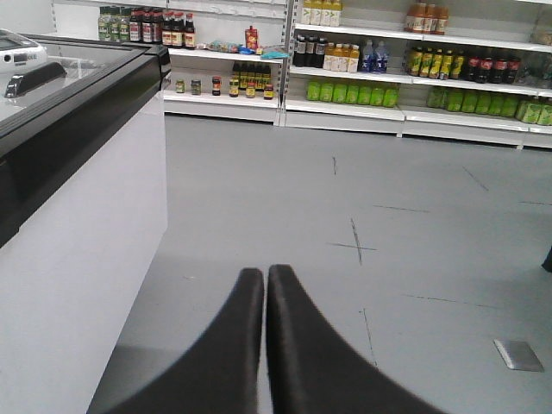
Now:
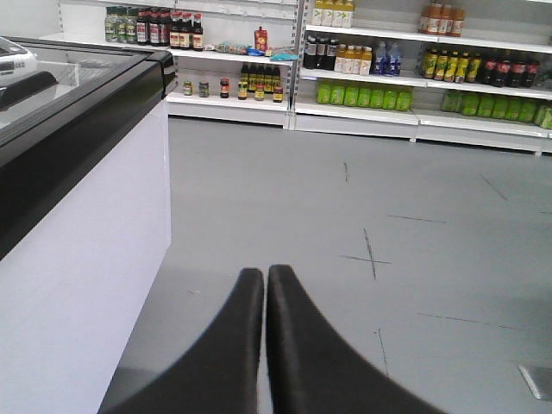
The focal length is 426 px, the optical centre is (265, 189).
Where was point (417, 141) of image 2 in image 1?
[403, 136]
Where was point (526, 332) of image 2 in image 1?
[502, 311]
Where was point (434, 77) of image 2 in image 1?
[419, 74]
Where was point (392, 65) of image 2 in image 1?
[378, 62]
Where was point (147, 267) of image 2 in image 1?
[146, 247]
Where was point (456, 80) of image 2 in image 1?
[441, 77]
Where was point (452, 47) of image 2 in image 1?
[436, 44]
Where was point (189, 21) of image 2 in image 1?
[181, 20]
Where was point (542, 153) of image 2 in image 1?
[524, 147]
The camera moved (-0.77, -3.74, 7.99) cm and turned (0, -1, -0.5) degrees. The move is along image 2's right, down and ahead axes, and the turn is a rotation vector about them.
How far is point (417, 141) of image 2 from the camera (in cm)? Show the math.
Match in image 1: (403, 136)
Lens distortion: small
Corrected for the turn = (403, 136) rotated by (0, 1, 0.5) degrees = (412, 137)
Parallax in x = 412 - 417 = -5 px, too small to triangulate
Depth ≈ 313.0 cm
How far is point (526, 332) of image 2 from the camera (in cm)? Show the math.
Match in image 1: (502, 311)
Lens distortion: small
Corrected for the turn = (502, 311) rotated by (0, 1, 0.5) degrees = (511, 314)
Parallax in y = 314 - 332 = -18 px
Pixels from centre = 314 - 189 = 125 px
Depth = (focal length × move down - pixels from centre × move ahead) / parallax = (426 × (-3.74) - 125 × 7.99) / (-18) = (-1593.24 - 998.75) / (-18) = -2591.99 / (-18) = 144.0 cm
